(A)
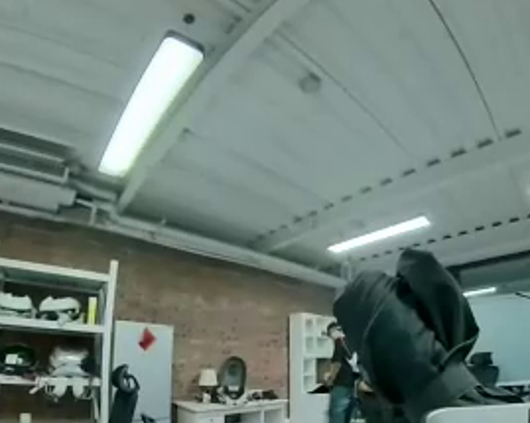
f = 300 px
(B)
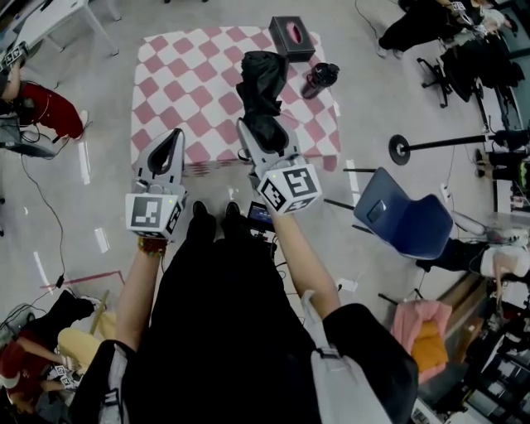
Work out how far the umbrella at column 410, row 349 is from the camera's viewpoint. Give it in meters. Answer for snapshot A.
Roughly 0.18 m
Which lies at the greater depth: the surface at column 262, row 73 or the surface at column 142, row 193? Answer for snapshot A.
The surface at column 142, row 193
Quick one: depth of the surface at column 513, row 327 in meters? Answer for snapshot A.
Roughly 3.17 m
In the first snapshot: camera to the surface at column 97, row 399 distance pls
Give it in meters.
Roughly 1.86 m
